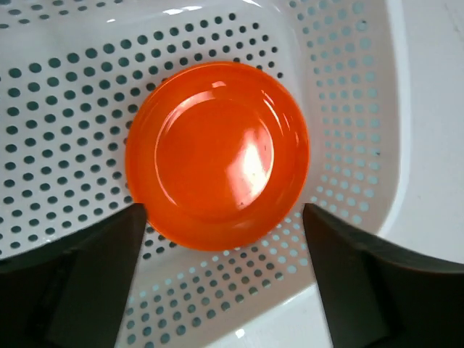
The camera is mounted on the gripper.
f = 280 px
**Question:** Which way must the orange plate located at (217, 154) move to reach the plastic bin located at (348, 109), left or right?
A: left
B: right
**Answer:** B

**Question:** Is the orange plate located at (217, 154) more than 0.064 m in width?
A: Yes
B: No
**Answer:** A

